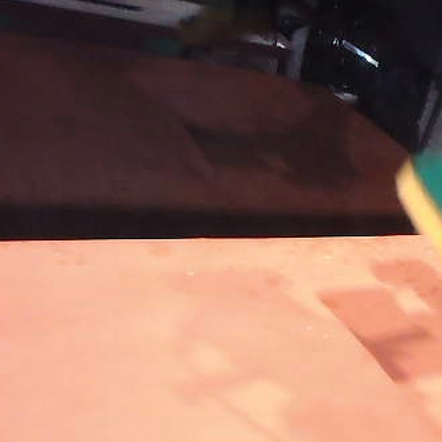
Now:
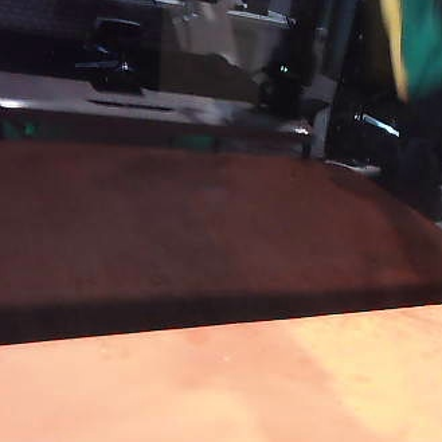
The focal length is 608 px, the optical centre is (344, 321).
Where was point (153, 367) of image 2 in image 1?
[112, 276]
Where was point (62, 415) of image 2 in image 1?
[12, 318]
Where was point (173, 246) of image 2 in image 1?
[137, 153]
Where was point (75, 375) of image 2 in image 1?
[27, 278]
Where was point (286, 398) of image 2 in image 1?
[252, 317]
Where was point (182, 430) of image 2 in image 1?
[141, 342]
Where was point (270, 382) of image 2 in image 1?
[236, 300]
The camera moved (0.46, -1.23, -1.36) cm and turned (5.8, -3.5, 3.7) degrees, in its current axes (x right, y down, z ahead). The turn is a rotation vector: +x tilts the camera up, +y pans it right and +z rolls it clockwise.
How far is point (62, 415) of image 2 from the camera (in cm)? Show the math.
In image 1: (12, 318)
Lens distortion: small
With the camera's turn undone = (12, 318) rotated by (-5.8, 3.5, -3.7) degrees = (59, 399)
Shift in y = 399 - 415 = -16 px
Pixels from centre = 399 - 321 = 78 px
Depth = (focal length * move down - pixels from centre * move ahead) / shift = (608 * (-1.23) - 78 * (-1.36)) / (-16) = (-747.84 - (-106.08)) / (-16) = -641.76 / (-16) = 40.1 cm
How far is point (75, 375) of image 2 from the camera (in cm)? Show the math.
In image 1: (27, 278)
Lens distortion: small
With the camera's turn undone = (27, 278) rotated by (-5.8, 3.5, -3.7) degrees = (73, 359)
Shift in y = 359 - 375 = -16 px
Pixels from centre = 359 - 321 = 38 px
Depth = (focal length * move down - pixels from centre * move ahead) / shift = (608 * (-1.23) - 38 * (-1.36)) / (-16) = (-747.84 - (-51.68)) / (-16) = -696.16 / (-16) = 43.5 cm
